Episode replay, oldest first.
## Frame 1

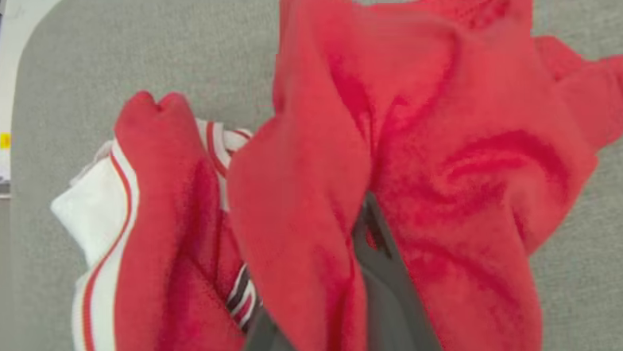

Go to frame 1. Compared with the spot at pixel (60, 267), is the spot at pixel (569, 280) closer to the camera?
yes
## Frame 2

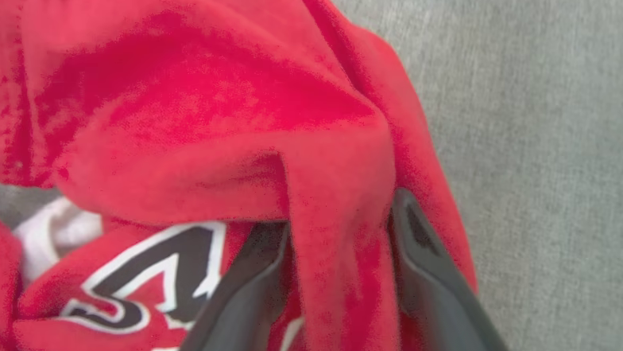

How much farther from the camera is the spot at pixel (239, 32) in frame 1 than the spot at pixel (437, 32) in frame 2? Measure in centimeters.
6.0 cm
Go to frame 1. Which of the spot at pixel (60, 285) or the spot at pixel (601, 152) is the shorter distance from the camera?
the spot at pixel (601, 152)
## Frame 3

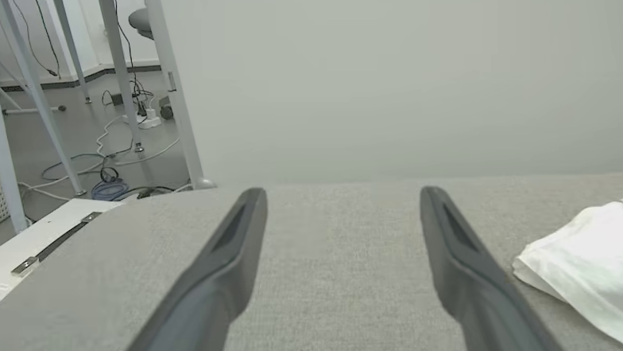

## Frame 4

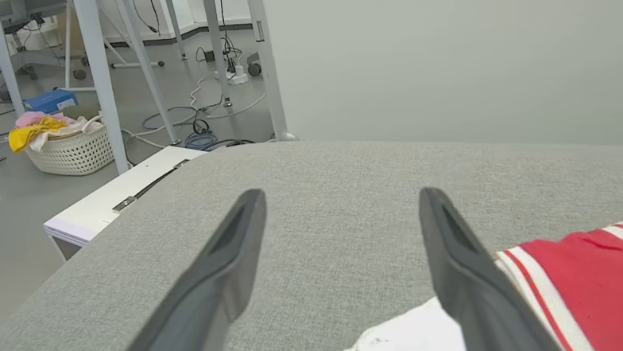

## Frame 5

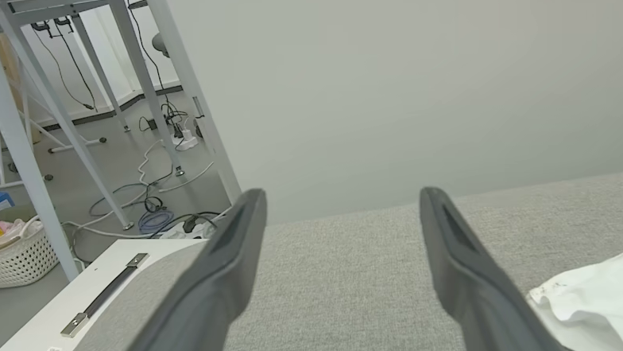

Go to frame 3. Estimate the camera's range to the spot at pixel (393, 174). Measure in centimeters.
71.9 cm
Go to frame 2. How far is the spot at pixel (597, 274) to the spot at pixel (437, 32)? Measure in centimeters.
11.7 cm
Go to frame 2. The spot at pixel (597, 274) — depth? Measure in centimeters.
14.0 cm
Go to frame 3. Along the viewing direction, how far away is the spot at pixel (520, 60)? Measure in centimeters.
59.6 cm
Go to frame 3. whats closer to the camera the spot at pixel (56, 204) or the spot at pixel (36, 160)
the spot at pixel (56, 204)
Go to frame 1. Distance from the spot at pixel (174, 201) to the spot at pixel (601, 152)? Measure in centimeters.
18.7 cm
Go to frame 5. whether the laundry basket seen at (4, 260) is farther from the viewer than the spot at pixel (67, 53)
no
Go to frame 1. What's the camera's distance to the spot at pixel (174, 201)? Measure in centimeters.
15.8 cm
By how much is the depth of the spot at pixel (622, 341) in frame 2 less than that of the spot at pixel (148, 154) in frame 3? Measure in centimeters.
151.6 cm
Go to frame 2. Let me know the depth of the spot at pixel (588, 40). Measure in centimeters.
16.9 cm
